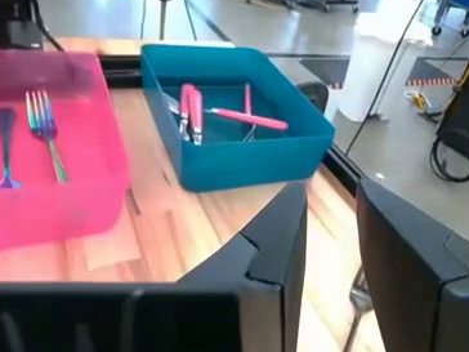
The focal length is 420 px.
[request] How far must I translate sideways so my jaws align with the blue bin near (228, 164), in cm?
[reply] 8.2 centimetres left
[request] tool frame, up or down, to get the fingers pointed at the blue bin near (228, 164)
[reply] down
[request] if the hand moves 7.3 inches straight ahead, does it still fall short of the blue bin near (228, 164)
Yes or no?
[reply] yes
